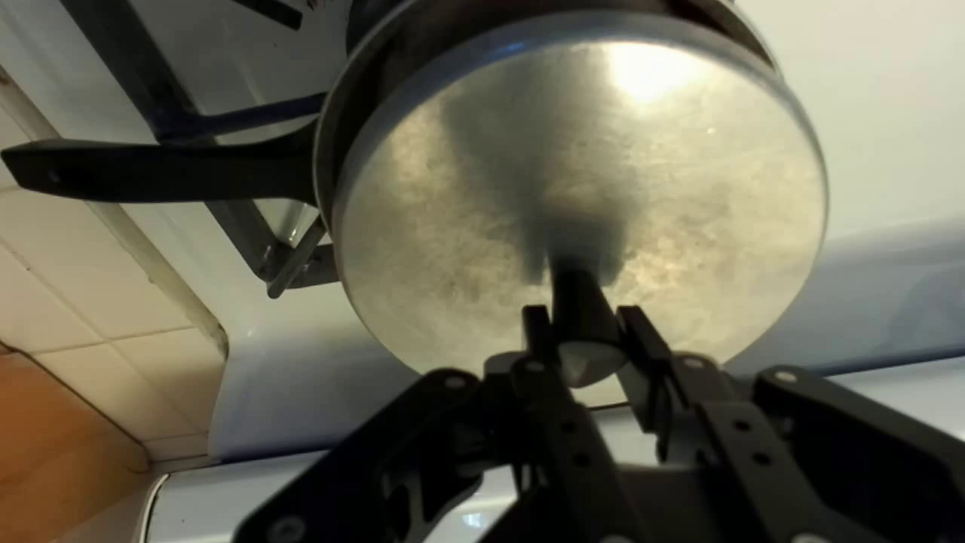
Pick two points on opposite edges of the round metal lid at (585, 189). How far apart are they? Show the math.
Physical size ~ 13.8 cm
Edge pixels: (336, 200), (824, 179)
Size in the image = sqrt((824 - 336)**2 + (200 - 179)**2) = 488 px
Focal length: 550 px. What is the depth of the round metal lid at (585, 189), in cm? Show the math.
Depth = focal length * physical size / size in the image = 550 * 13.8 / 488 = 15.6 cm
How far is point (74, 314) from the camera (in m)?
0.334
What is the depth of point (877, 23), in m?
0.242
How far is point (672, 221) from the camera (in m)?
0.161
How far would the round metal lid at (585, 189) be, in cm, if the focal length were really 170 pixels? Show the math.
Depth = focal length * physical size / size in the image = 170 * 13.8 / 488 = 4.8 cm
